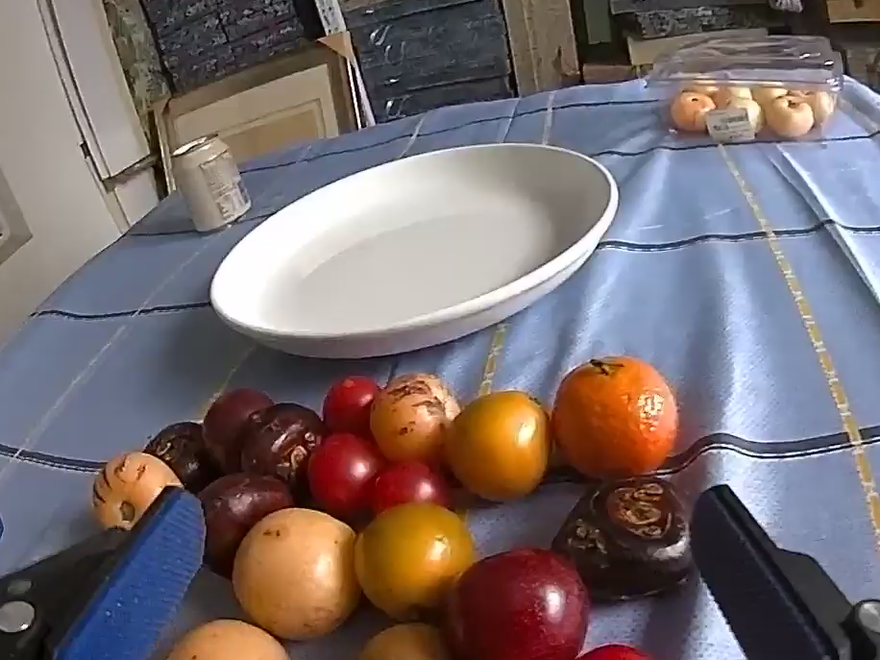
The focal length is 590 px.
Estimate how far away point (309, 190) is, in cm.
58.6
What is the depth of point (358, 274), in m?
0.380
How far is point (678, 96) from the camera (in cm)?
46.9
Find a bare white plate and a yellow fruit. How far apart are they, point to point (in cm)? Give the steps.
Bare white plate: at (418, 252), depth ≈ 38.2 cm
Yellow fruit: at (499, 442), depth ≈ 19.7 cm
Difference across the image ≈ 9.4 cm
Depth difference = 38.2 − 19.7 = 18.5 cm
Distance = √(difference across the image² + depth difference²) = √(9.4² + 18.5²) = 20.8 cm
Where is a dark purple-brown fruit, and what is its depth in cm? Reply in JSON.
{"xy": [285, 433], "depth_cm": 22.2}
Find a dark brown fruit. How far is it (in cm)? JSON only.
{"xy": [626, 533], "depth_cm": 16.1}
